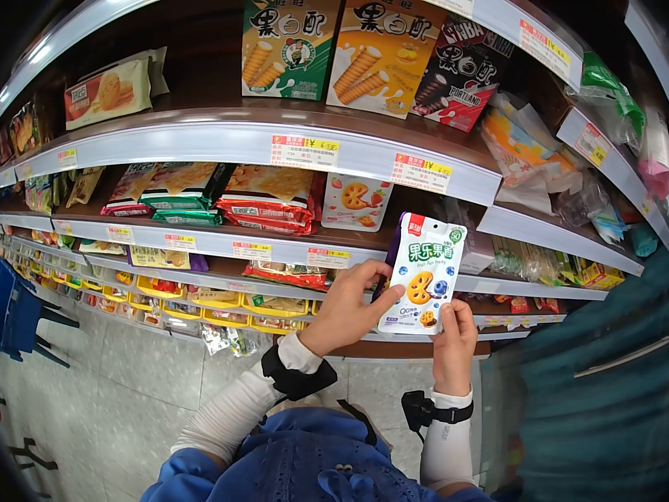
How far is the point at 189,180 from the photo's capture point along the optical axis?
1.052 ft

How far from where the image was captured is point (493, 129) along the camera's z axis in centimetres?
27.1

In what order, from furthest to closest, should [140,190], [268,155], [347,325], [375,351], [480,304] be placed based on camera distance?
1. [375,351]
2. [480,304]
3. [140,190]
4. [347,325]
5. [268,155]

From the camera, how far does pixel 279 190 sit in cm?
33.4

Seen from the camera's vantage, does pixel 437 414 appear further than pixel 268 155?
Yes

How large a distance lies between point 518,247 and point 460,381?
35.6cm

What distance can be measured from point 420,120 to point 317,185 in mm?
173

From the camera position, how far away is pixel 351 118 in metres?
0.267

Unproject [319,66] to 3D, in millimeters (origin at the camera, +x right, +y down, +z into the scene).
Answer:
(-19, -194, 218)

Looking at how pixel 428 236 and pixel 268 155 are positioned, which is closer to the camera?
pixel 268 155

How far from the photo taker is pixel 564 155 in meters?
0.272

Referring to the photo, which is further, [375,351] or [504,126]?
[375,351]

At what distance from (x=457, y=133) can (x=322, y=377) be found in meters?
0.369

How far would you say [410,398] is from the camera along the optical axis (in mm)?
308

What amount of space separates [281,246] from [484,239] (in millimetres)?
384

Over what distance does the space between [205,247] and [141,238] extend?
0.141 m

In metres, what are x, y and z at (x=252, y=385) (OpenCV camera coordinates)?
(-0.095, 0.150, 0.250)

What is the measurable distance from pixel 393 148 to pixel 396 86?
77 millimetres

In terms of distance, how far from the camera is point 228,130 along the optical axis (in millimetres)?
218

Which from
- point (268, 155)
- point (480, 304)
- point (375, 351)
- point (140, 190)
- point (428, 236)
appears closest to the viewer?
point (268, 155)

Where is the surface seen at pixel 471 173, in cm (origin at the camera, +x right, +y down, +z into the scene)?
(14.8, -8.6, 24.2)

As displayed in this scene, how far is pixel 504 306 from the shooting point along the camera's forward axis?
2.358 feet

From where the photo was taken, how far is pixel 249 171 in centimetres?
34.9
